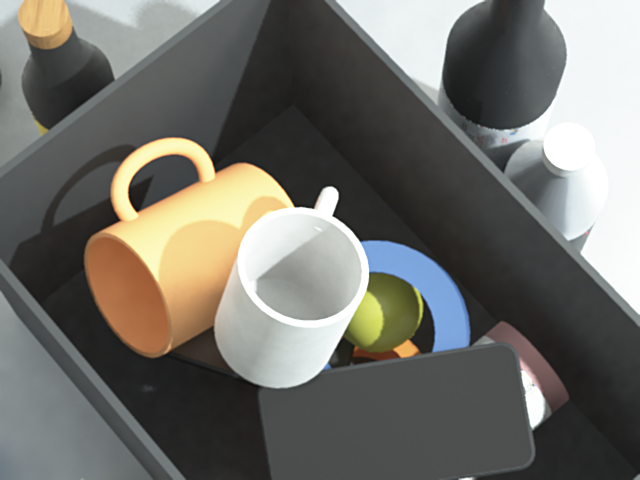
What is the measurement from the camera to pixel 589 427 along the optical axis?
1103mm

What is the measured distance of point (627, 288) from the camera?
1139mm

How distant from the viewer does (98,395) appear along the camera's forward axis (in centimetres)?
93.3

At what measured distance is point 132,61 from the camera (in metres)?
1.200

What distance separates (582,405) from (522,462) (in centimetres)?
15.3

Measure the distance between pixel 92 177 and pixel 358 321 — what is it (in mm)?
195

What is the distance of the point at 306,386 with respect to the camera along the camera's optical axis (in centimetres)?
96.9

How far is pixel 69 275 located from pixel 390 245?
0.883 feet

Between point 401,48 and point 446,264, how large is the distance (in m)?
0.178

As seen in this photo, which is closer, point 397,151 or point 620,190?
point 397,151

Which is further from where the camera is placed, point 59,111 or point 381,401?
point 59,111

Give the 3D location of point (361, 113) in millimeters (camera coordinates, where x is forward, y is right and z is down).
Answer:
(1062, 28, -84)

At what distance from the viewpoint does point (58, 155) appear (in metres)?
0.966

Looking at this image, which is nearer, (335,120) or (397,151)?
(397,151)

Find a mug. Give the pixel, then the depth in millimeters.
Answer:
(174, 248), 946 millimeters

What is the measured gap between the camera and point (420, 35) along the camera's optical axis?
1206mm

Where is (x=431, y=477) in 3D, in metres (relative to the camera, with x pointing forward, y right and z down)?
(0.957, 0.067, 0.143)

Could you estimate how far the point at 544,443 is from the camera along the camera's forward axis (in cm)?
109.9
